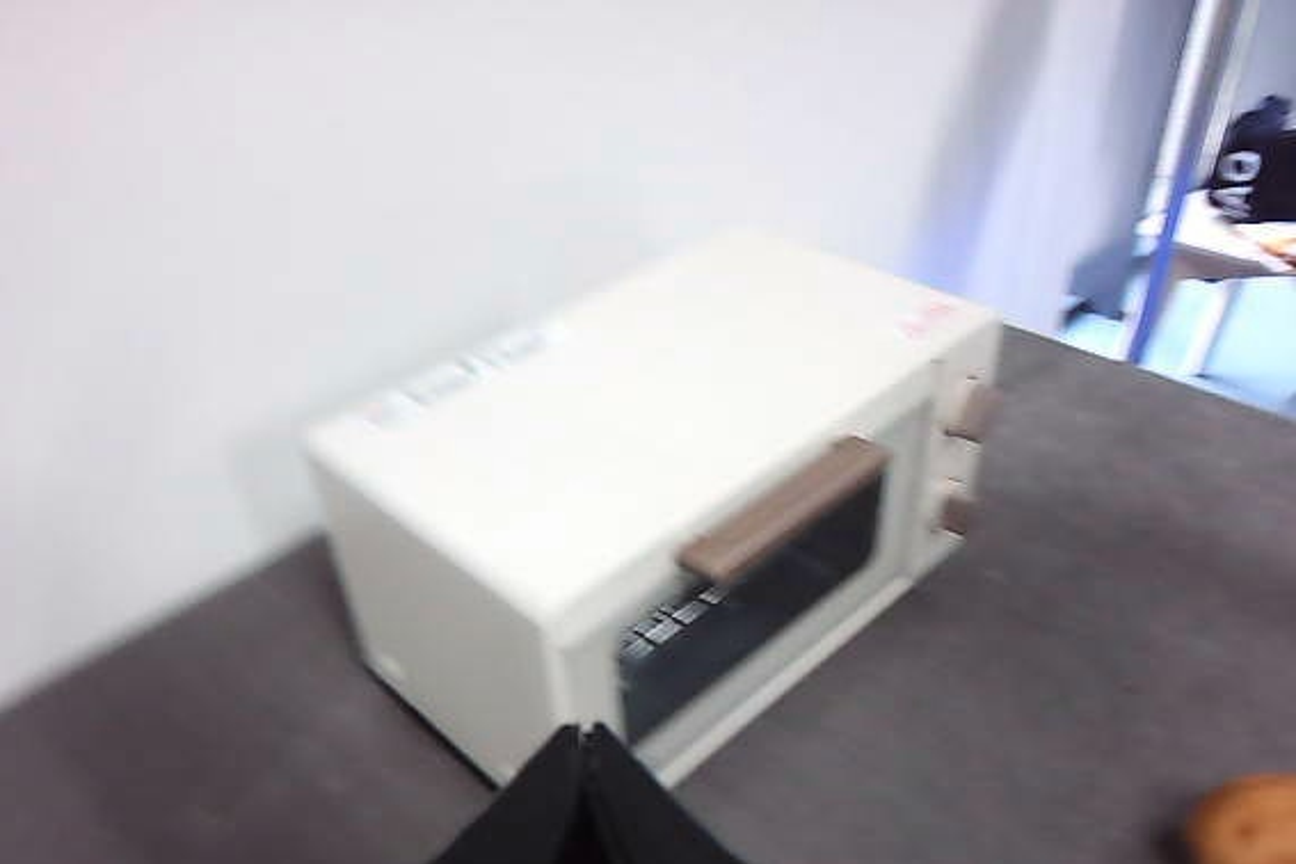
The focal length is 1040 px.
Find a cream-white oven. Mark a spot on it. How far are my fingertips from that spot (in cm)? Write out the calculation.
Where the fingertips would meet: pixel (590, 799), depth ≈ 12.3 cm
Cream-white oven: pixel (627, 513), depth ≈ 48.9 cm
Forward = object depth - fingertip depth = 48.9 - 12.3 = 36.6 cm
Right of the fingertips ≈ 2.0 cm
Down from the fingertips ≈ -4.7 cm
Straight-line distance = √(forward² + right² + down²) = √(36.6² + 2.0² + (-4.7)²) = 37.0 cm
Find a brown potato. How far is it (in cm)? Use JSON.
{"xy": [1242, 824], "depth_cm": 51.2}
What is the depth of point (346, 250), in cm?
74.0
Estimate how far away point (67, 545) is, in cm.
70.3
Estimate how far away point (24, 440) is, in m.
0.651
